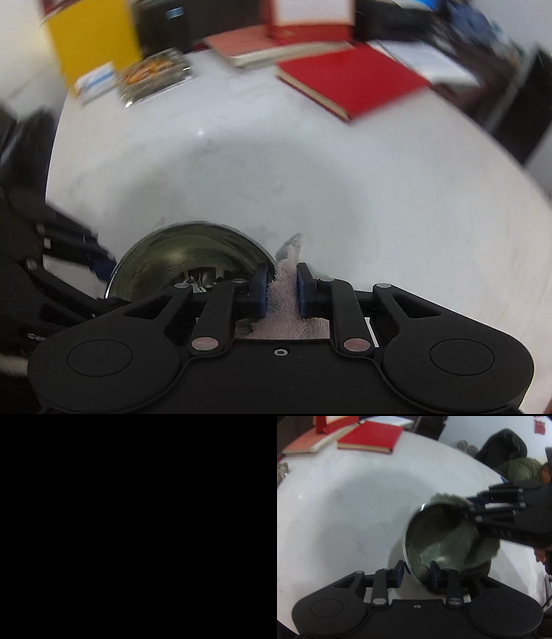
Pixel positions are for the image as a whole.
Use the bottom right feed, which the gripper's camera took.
**Would you say the white counter at [345, 502] sits under 4 in away from the camera?**
no

**Give an estimate of the distance between the red book at [370, 435] and the white counter at [345, 502].**
10.4 in

**In terms of distance from the camera, does the red book at [370, 435] exceed the fuzzy green cloth at [447, 539]?**
yes

**Give me the depth of the tilted steel bowl at [414, 525].**
5.8 in

**Could you estimate how far point [510, 453] is from the camera?**
32.0 in

**Please report the distance between the lens and point [520, 521].**
3.4 in

**How far does point [453, 590] lie from the point of view of this shot?**
2.8 in

**Distance between the tilted steel bowl at [414, 525] and the fuzzy green cloth at [447, 539] please**
1.8 in

